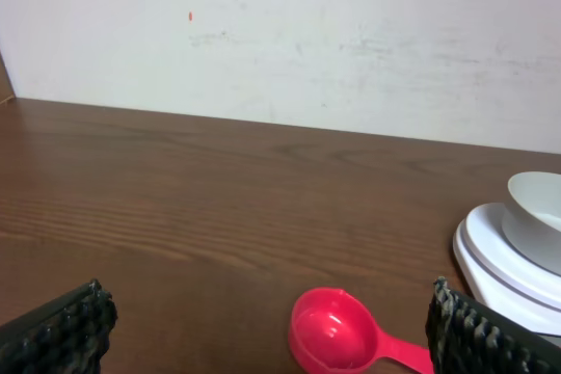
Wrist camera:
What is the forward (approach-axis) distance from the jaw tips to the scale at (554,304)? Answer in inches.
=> 5.0
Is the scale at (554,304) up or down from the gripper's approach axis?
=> down
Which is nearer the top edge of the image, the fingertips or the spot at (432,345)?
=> The fingertips
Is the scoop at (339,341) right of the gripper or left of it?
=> right
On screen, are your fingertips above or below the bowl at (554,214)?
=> Below
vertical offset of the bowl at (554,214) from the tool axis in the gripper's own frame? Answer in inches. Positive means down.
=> 3.7
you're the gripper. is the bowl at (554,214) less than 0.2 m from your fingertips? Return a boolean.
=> False
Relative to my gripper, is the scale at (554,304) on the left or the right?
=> right
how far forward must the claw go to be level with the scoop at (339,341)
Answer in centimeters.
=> 10.4
